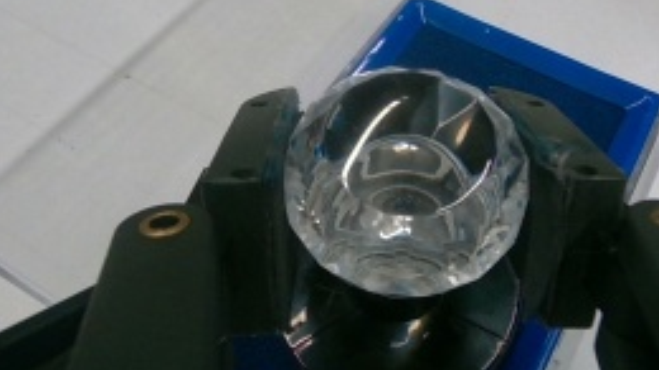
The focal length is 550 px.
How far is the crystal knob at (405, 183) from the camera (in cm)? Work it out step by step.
Actual size ~ 4.1 cm
Edges: (405, 72), (405, 295)
Apparent size = 295 - 72 = 223 px
Distance from the camera = focal length * actual size / apparent size = 550 * 4.1 / 223 = 10.1 cm
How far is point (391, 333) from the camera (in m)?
0.11
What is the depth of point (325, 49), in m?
0.19
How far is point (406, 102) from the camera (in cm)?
10.3
